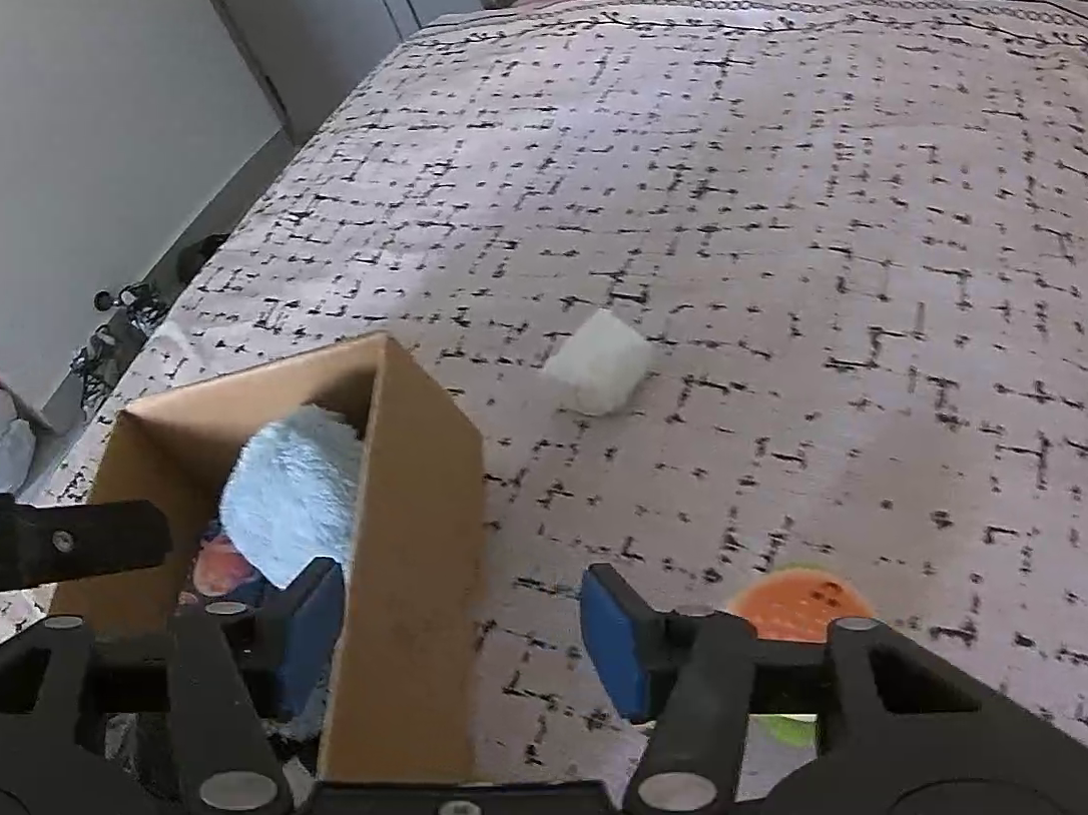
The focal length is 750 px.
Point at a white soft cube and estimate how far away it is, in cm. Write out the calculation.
Position in the image: (596, 357)
Opposite edges: (566, 402), (635, 331)
Size in pixels = sqrt((635 - 566)**2 + (402 - 331)**2) = 99 px
Actual size ~ 4.3 cm
Distance from the camera = focal length * actual size / size in pixels = 750 * 4.3 / 99 = 32.6 cm
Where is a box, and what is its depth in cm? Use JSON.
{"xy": [414, 528], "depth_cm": 25.1}
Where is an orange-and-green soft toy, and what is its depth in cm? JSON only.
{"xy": [799, 608], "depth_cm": 20.8}
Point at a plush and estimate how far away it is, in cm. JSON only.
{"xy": [294, 493], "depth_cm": 26.3}
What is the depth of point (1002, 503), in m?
0.23
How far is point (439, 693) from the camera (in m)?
0.24
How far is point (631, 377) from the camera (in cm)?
31.7
